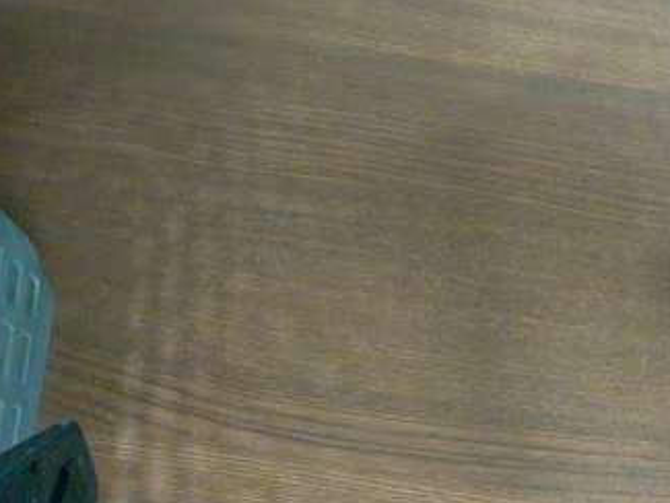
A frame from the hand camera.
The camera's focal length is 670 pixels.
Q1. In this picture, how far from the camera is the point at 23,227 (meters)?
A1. roughly 0.459 meters

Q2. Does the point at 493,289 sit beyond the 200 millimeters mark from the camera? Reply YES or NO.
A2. YES

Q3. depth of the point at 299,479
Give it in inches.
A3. roughly 15.4 inches

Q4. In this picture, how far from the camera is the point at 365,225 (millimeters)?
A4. roughly 436 millimeters

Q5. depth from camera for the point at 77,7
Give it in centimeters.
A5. roughly 51.8 centimeters

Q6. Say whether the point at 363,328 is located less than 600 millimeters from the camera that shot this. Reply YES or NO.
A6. YES

